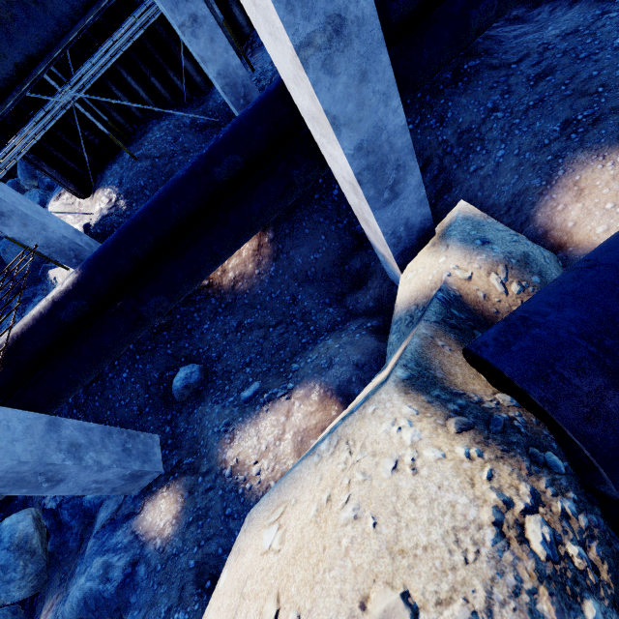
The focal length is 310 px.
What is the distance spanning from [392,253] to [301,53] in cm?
220

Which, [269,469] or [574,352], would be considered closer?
[574,352]

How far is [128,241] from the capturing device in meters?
4.63

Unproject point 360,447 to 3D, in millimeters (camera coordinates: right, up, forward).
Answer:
(205, -555, 1247)

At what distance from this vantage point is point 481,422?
5.29ft

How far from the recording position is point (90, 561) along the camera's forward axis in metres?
4.55

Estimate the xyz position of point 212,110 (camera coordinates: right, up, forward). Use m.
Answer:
(-2.77, 5.66, 8.81)

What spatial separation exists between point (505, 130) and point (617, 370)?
4569mm

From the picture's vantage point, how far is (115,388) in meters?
6.59

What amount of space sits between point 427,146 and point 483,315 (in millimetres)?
3599

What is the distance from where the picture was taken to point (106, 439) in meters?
4.14

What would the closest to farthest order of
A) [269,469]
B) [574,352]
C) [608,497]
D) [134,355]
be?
1. [574,352]
2. [608,497]
3. [269,469]
4. [134,355]

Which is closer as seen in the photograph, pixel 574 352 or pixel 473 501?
pixel 473 501

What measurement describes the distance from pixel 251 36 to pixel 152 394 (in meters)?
10.3

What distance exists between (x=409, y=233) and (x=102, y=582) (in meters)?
6.06

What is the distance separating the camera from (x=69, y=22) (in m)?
1.71

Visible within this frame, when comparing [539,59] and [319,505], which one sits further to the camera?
[539,59]

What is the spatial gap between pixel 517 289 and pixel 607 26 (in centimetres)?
446

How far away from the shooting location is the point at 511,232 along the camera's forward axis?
338cm

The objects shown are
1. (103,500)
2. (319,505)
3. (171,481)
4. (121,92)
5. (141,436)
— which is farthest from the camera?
(121,92)

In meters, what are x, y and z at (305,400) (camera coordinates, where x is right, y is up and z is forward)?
(-0.06, -1.33, 4.51)

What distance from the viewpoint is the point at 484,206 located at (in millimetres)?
4617

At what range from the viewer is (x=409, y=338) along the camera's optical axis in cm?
218
